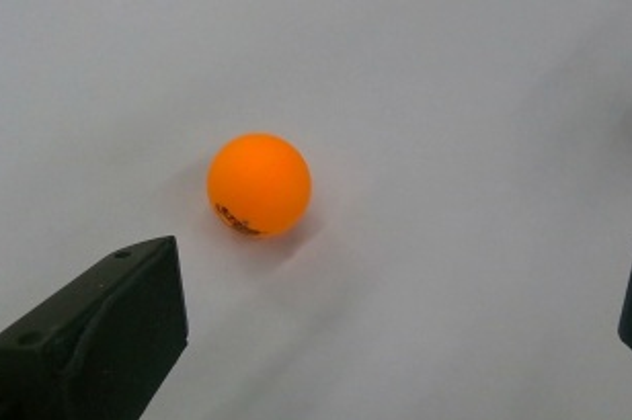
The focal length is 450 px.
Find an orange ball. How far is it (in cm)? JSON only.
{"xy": [259, 185], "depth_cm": 16.0}
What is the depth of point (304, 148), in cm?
21.2
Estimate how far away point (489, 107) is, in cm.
24.9
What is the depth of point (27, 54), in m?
0.20
